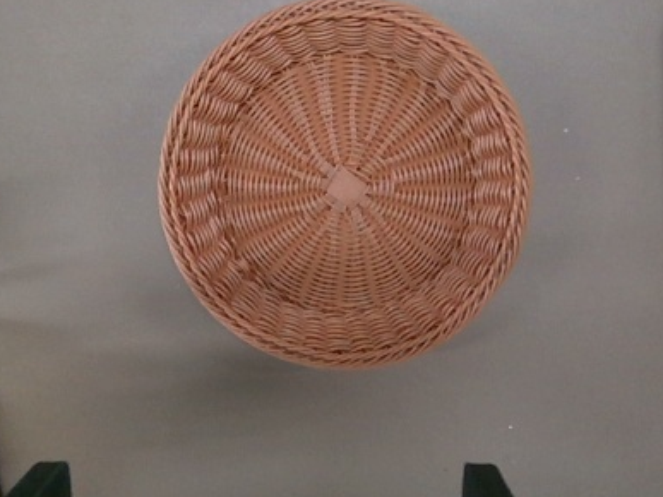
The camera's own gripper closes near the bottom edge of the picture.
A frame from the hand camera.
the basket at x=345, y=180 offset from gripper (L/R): Right 3.4 centimeters.
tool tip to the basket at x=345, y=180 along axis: 41.1 centimeters.
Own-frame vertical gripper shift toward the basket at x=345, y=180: Up.
